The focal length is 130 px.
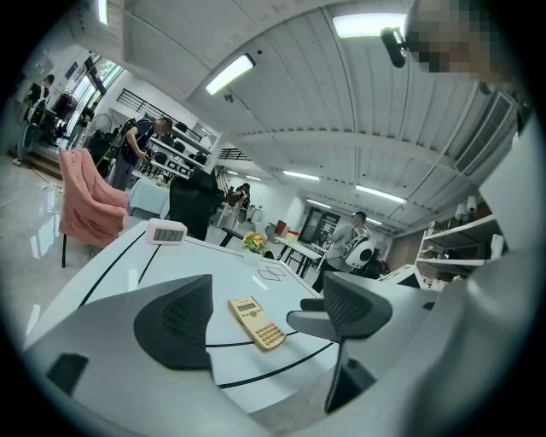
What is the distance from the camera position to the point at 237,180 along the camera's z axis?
214.25 inches

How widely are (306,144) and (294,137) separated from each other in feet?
1.221

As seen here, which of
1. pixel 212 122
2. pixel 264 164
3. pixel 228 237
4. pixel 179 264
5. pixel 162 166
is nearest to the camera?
pixel 179 264

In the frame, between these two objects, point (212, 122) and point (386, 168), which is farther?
point (212, 122)

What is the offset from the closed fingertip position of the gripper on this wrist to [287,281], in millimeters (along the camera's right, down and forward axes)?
(63, 256, 452)

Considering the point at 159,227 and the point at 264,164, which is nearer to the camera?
the point at 159,227

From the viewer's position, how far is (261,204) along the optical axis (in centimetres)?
520.4

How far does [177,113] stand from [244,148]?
97.62 inches

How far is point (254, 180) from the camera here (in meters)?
5.367

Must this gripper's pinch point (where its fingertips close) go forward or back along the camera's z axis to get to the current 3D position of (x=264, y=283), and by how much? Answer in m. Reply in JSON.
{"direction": "forward", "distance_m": 0.354}

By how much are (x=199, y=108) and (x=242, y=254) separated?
3.947m

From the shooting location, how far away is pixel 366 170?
2.569 m

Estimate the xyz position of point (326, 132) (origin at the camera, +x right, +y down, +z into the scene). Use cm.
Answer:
(102.4, -156.0, 207.9)

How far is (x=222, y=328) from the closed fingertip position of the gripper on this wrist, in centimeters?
22.9

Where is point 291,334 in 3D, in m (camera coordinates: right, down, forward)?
(0.050, 0.306, 0.260)

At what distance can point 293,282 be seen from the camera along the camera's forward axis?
58.0 cm

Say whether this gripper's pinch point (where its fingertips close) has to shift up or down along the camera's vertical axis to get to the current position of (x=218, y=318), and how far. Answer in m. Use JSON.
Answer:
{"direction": "down", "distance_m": 0.172}

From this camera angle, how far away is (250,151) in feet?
13.505

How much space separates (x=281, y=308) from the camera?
13.91 inches

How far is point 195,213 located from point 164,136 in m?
2.579

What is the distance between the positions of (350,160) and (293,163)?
1856 mm

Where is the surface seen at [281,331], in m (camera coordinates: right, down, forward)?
(0.023, 0.271, 0.239)

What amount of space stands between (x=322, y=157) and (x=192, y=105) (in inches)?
143.32

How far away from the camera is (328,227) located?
4.635m

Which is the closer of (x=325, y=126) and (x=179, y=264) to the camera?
(x=179, y=264)

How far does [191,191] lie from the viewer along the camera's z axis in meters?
0.937

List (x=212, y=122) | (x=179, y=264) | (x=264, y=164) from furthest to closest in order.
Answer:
(x=264, y=164) > (x=212, y=122) > (x=179, y=264)
